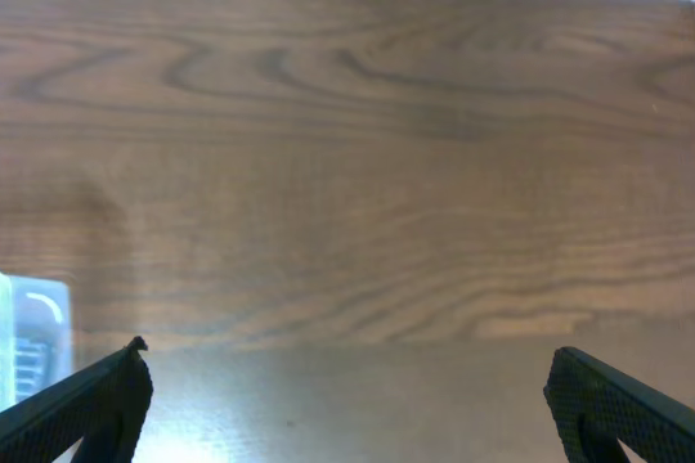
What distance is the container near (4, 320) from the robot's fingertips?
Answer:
Approx. 29.1 cm.
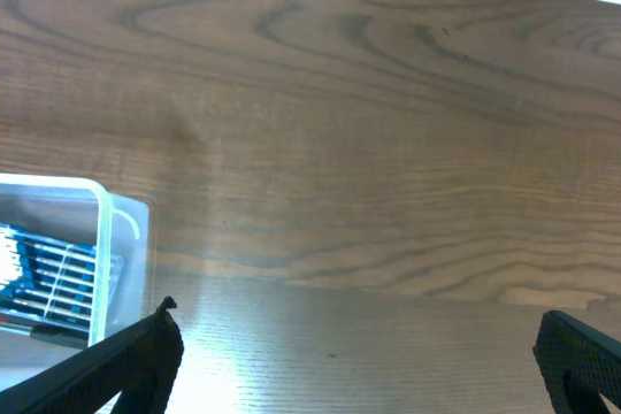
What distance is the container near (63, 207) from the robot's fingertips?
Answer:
Approx. 37.9 cm.
